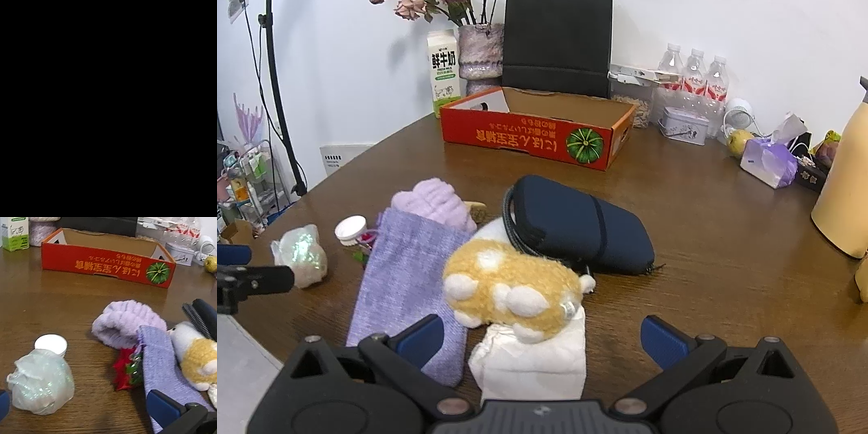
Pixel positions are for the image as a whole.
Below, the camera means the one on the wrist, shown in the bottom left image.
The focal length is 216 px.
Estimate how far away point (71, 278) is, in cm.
47.9
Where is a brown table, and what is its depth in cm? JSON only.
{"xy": [10, 308], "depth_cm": 36.4}
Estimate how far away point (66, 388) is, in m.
0.201
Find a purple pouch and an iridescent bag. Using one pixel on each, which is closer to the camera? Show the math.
Purple pouch: pixel (163, 366), depth ~ 23.5 cm
Iridescent bag: pixel (40, 384), depth ~ 17.9 cm
Comparison: 17.9 < 23.5
Answer: iridescent bag
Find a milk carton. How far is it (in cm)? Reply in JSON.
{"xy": [15, 220], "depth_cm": 57.6}
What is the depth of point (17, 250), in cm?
63.7
